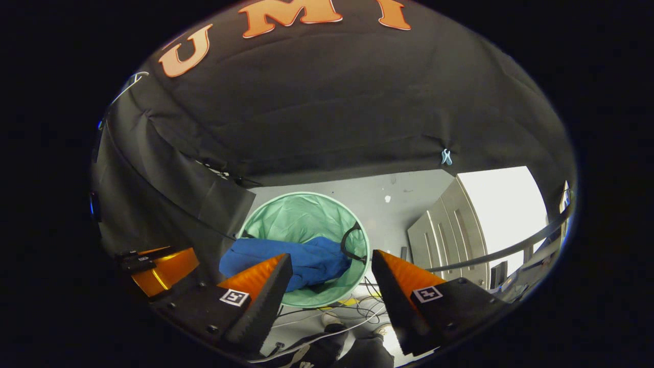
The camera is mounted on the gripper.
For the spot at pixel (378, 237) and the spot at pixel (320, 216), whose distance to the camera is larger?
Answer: The farther one is the spot at pixel (378, 237).
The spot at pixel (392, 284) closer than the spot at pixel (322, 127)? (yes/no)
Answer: yes
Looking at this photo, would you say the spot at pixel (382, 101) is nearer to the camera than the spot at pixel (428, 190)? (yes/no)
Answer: yes
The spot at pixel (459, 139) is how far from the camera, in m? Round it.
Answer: Somewhere near 0.83 meters.
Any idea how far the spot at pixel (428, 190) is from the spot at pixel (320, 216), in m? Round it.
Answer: That's roughly 0.83 meters.
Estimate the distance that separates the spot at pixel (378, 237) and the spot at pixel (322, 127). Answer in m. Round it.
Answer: Looks like 0.76 meters.
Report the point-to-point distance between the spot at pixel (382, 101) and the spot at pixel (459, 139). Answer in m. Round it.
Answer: I get 0.69 meters.
